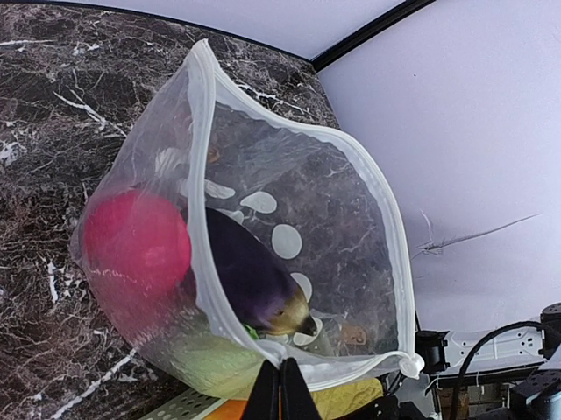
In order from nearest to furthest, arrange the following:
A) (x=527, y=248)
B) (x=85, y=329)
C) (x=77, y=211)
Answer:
1. (x=85, y=329)
2. (x=77, y=211)
3. (x=527, y=248)

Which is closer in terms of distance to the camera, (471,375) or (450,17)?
(450,17)

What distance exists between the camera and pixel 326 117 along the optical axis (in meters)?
0.70

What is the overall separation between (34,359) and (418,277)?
82.2cm

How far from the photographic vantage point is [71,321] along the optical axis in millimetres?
230

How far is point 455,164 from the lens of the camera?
2.077ft

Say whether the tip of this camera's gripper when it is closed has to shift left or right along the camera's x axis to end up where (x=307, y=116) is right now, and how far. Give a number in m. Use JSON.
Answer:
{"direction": "right", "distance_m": 0.073}

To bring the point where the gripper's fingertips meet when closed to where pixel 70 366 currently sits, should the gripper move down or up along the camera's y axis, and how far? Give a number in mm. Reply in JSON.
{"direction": "down", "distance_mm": 93}

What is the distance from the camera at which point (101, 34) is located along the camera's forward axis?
1.091 ft

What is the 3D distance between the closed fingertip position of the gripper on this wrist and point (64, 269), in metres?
0.25

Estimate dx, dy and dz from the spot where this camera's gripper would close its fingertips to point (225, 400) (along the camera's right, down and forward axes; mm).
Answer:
(-45, 117, 140)

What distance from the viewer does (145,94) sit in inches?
14.34

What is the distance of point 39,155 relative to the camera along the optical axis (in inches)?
9.75

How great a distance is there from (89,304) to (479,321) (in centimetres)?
84.5

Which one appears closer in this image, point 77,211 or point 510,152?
point 77,211

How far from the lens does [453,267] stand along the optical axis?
0.67 m

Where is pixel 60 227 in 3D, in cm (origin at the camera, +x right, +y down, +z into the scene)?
(-21.3, 1.6, 24.9)

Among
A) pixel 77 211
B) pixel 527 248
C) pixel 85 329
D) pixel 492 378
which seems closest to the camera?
pixel 85 329

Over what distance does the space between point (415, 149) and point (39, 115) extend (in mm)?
766

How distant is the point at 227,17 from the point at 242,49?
76 millimetres

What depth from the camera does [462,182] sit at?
629 millimetres

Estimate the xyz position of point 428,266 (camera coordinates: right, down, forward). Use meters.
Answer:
(0.412, 0.147, 0.716)

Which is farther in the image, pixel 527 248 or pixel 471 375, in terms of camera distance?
pixel 471 375

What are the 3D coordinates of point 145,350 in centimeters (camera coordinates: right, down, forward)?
(-11.6, 12.8, 23.9)

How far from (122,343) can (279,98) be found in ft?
1.70

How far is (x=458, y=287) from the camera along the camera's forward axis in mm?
663

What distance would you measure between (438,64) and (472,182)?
304mm
